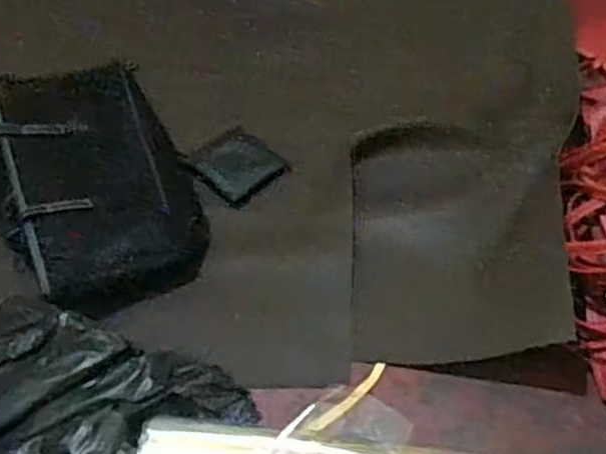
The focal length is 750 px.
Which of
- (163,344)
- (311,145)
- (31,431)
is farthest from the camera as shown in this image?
(311,145)

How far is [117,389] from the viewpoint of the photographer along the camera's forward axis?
83.1 centimetres

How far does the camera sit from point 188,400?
830 millimetres

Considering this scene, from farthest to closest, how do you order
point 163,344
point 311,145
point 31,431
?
1. point 311,145
2. point 163,344
3. point 31,431

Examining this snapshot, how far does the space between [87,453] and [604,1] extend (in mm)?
1321

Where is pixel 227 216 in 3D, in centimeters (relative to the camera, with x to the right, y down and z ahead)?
(-10.2, -1.4, 102.4)

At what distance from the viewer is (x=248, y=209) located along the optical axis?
1.033 m

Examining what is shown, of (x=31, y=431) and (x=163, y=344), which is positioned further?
(x=163, y=344)

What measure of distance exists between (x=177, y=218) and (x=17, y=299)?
0.724ft

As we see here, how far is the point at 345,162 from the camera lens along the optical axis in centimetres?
105.1

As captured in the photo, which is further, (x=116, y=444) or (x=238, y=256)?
(x=238, y=256)

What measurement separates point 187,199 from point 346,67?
0.975 feet

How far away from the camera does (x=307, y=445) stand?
2.408 feet

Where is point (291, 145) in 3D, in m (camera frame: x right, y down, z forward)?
(-0.016, -0.117, 1.076)

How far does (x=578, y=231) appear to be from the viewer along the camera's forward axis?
855 millimetres

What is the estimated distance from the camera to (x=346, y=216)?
1.008 metres

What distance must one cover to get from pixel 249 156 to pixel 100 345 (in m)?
0.350

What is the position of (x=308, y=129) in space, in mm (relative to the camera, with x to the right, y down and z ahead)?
(7, -140, 1080)

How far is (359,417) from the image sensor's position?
0.765 metres

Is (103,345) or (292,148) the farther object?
(292,148)

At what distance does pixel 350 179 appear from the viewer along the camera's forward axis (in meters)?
1.041

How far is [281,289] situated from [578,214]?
37.0cm

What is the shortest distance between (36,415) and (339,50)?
0.626m
